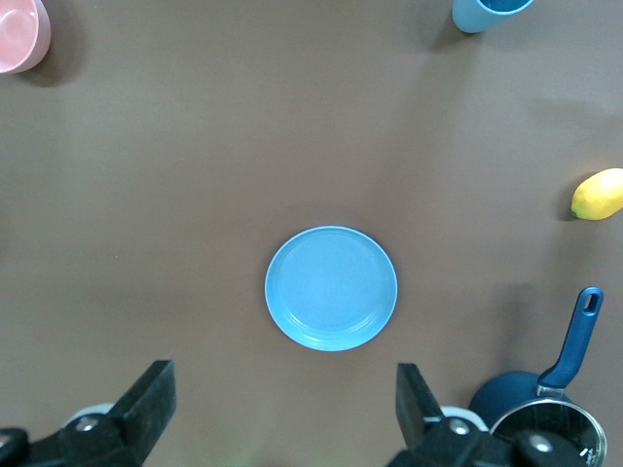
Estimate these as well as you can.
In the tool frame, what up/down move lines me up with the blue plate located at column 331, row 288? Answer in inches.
Down: 2.8 in
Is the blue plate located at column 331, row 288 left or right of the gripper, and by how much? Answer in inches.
Right: 1.6 in
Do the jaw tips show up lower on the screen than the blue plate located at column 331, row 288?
Yes
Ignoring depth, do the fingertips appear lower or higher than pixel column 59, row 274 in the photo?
Lower
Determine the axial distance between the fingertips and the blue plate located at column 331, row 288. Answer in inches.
16.3 in
